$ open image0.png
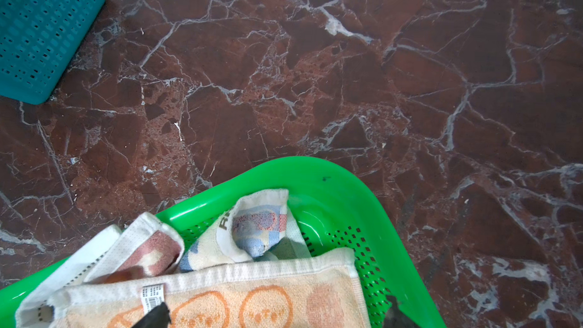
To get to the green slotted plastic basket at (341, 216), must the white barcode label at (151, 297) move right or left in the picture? right
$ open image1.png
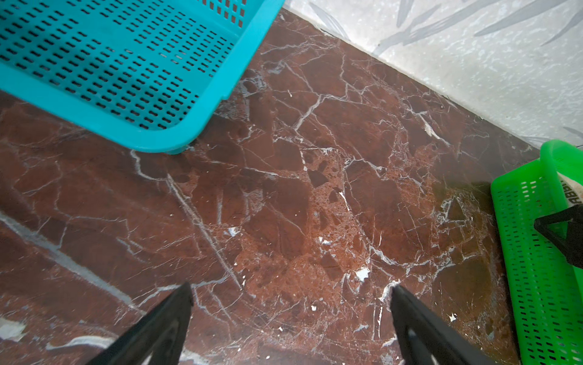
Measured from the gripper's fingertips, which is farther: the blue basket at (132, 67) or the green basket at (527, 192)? the green basket
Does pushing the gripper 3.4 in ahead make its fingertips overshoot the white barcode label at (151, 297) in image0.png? yes
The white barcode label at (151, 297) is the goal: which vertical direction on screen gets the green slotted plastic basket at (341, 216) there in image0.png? down
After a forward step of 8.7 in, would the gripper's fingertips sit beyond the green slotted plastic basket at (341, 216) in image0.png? yes
